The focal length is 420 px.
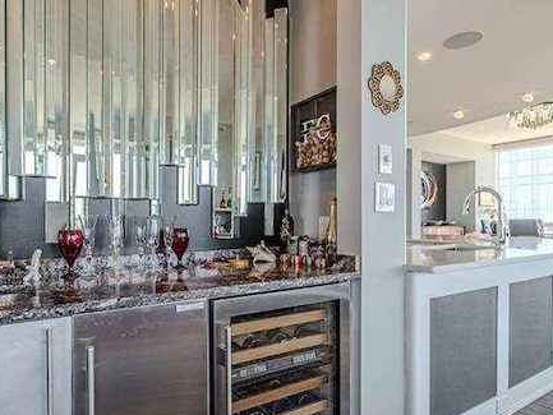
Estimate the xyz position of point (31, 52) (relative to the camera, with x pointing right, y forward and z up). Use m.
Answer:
(-0.99, 1.64, 0.62)

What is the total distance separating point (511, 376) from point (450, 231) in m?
6.91

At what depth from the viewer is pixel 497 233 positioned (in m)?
3.66

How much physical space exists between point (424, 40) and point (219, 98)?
2166mm

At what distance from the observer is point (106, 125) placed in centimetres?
183

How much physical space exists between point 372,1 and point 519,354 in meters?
2.19

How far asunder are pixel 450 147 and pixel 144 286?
926 centimetres

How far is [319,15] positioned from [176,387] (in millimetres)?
2000

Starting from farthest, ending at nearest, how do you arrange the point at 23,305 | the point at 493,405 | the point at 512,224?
1. the point at 512,224
2. the point at 493,405
3. the point at 23,305

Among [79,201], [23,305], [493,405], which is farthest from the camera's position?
[493,405]

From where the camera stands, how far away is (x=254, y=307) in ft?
5.18

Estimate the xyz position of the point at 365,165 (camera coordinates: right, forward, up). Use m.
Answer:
(0.39, 1.90, 0.19)

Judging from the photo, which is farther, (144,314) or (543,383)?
(543,383)

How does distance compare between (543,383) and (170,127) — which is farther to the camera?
(543,383)

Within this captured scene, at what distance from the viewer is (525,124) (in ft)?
19.7

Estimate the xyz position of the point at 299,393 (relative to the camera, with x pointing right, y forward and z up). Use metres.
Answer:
(0.10, 1.91, -0.85)

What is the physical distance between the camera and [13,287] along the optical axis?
142cm

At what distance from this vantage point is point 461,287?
2.21 m

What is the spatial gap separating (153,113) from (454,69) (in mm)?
3359

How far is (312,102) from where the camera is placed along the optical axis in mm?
2379

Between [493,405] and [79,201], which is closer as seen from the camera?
[79,201]

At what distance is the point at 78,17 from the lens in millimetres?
1765

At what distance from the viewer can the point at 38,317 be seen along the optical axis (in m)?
1.14
